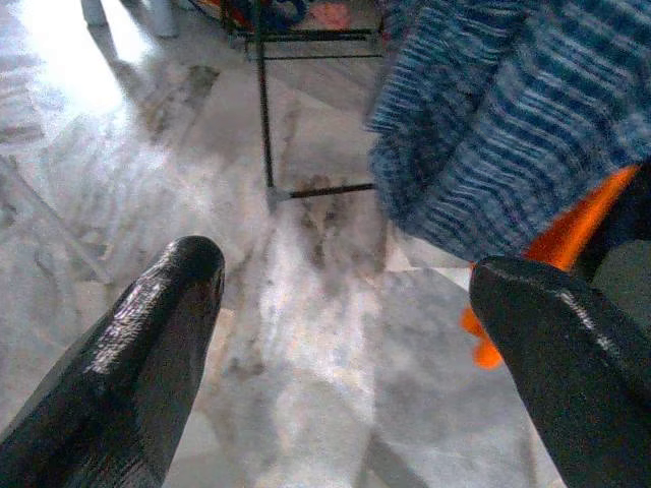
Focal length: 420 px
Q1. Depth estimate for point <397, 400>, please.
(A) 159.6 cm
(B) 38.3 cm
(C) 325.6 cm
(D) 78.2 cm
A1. (D) 78.2 cm

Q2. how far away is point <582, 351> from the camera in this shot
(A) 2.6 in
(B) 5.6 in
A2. (A) 2.6 in

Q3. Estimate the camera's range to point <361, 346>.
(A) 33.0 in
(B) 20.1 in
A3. (A) 33.0 in

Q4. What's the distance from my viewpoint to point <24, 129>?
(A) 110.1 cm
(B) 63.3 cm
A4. (A) 110.1 cm

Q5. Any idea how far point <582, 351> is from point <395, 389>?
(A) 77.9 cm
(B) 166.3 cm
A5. (A) 77.9 cm

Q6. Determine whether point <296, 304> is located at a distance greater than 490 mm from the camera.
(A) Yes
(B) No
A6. (A) Yes

